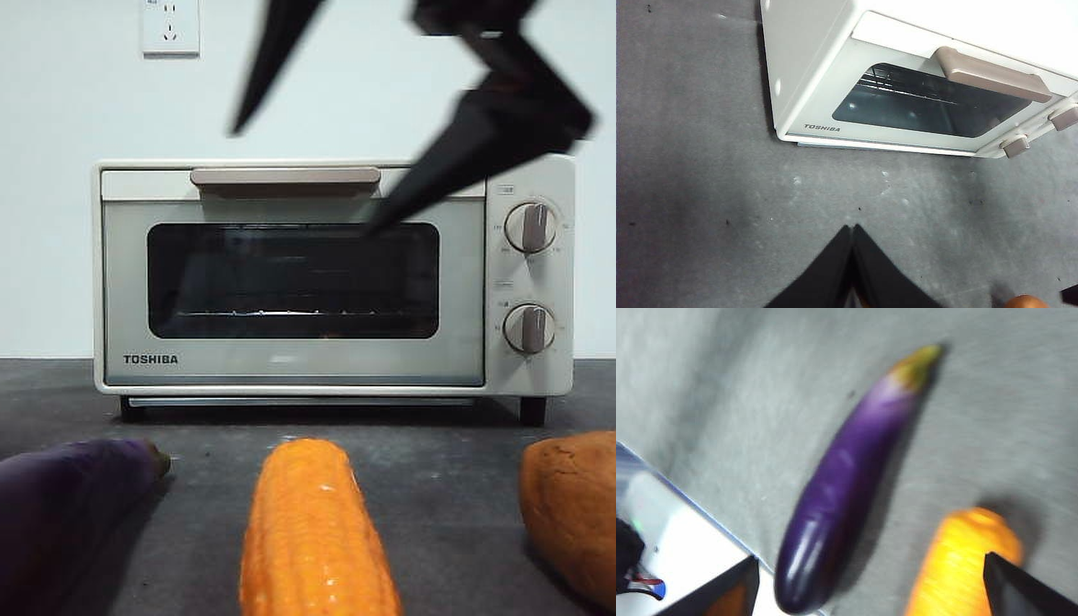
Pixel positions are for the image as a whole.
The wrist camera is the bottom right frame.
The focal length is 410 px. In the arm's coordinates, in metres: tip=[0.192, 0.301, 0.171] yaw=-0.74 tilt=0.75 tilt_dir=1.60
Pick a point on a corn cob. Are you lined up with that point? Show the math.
Corn cob: pixel (951, 602)
Going straight down, the gripper lands at: (1004, 548)
Error right in the picture ≈ -0.017 m
Error up in the picture ≈ -0.027 m
Picture right, in the arm's axes = (cos(yaw), sin(yaw)) = (cos(-0.74), sin(-0.74)) = (0.738, -0.674)
Picture up, in the arm's axes = (-sin(yaw), cos(yaw)) = (0.674, 0.738)
Move = error right × picture right + error up × picture up = -0.017 × (0.738, -0.674) + (-0.027) × (0.674, 0.738) = (-0.031, -0.008) m
New position = tip + move = (0.192, 0.301) + (-0.031, -0.008) = (0.161, 0.293) m
Distance to move = √((-0.031)² + (-0.008)²) = 0.032 m
Lined up (within 0.02 m)? 0.032 ≥ 0.02, so no
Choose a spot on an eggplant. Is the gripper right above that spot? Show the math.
Eggplant: pixel (847, 483)
Going straight down, the gripper lands at: (1004, 548)
Error right in the picture ≈ -0.084 m
Error up in the picture ≈ 0.038 m
Picture right, in the arm's axes = (cos(yaw), sin(yaw)) = (cos(-0.74), sin(-0.74)) = (0.738, -0.674)
Picture up, in the arm's axes = (-sin(yaw), cos(yaw)) = (0.674, 0.738)
Move = error right × picture right + error up × picture up = -0.084 × (0.738, -0.674) + 0.038 × (0.674, 0.738) = (-0.036, 0.085) m
New position = tip + move = (0.192, 0.301) + (-0.036, 0.085) = (0.156, 0.386) m
Distance to move = √((-0.036)² + 0.085²) = 0.092 m
Lined up (within 0.02 m)? 0.092 ≥ 0.02, so no
